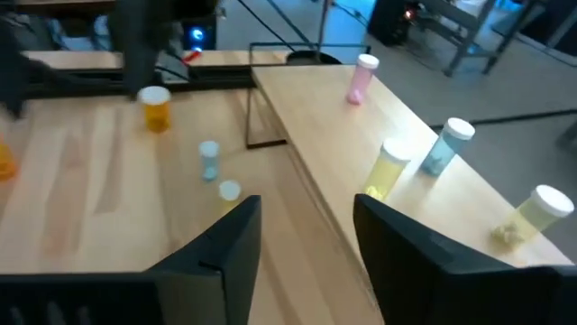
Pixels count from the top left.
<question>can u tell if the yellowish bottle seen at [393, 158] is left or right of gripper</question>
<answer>Right.</answer>
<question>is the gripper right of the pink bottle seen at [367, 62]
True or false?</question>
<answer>False.</answer>
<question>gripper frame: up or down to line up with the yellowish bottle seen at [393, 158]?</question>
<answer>Down.</answer>
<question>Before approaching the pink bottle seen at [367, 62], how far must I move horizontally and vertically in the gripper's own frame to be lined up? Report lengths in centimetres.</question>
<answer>Right: 8.8 cm, up: 4.3 cm.</answer>
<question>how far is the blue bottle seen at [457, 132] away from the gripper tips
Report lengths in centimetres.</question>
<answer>23.2 cm.</answer>
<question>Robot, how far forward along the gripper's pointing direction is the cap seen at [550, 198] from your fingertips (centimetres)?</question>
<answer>10.5 cm.</answer>
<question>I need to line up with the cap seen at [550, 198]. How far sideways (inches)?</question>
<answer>Right: 7.6 in.</answer>
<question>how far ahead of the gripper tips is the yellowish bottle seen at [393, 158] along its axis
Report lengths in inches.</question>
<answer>4.9 in.</answer>
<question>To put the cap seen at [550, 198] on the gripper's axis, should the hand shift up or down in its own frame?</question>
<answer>Down.</answer>
